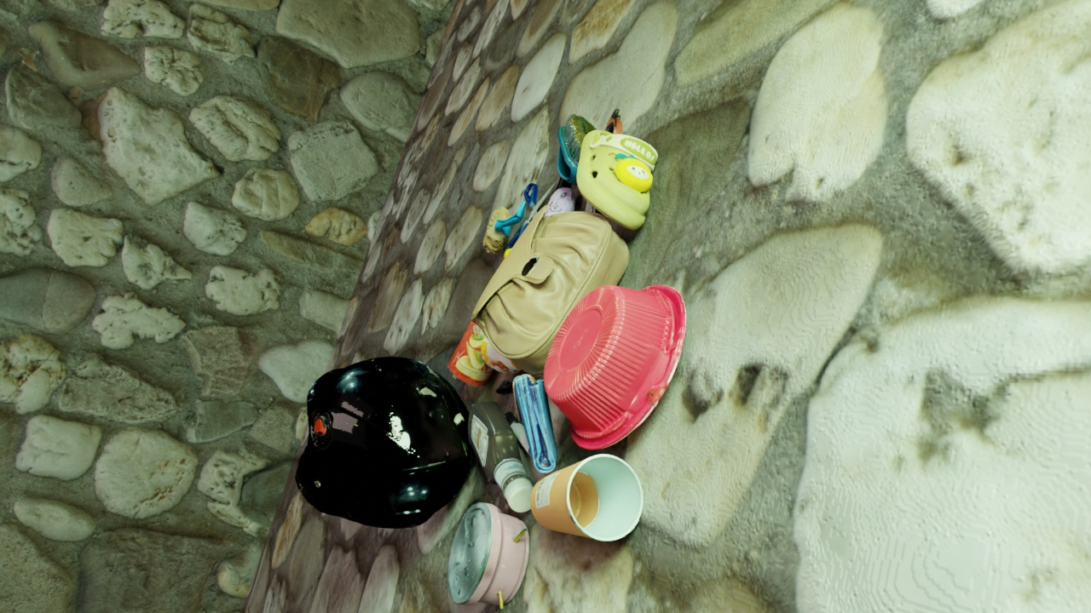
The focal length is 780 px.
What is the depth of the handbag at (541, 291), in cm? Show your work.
Edge pixels: (603, 218), (495, 348)
Real span across the line of sight ~ 20.3 cm
Apparent span = sqrt((603 - 495)**2 + (348 - 218)**2) = 169 px
Depth = focal length * real span / apparent span = 780 * 20.3 / 169 = 93.7 cm
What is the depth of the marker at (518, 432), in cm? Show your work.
Edge pixels: (507, 411), (527, 452)
Real span across the line of sight ~ 5.9 cm
Apparent span = sqrt((527 - 507)**2 + (452 - 411)**2) = 46 px
Depth = focal length * real span / apparent span = 780 * 5.9 / 46 = 100.0 cm
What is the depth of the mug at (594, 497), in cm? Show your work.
Edge pixels: (530, 497), (643, 497)
Real span across the line of sight ~ 11.1 cm
Apparent span = 643 - 530 = 113 px
Depth = focal length * real span / apparent span = 780 * 11.1 / 113 = 76.6 cm
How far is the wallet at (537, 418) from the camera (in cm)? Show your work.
Edge pixels: (524, 374), (548, 473)
Real span across the line of sight ~ 11.4 cm
Apparent span = sqrt((548 - 524)**2 + (473 - 374)**2) = 102 px
Depth = focal length * real span / apparent span = 780 * 11.4 / 102 = 87.2 cm
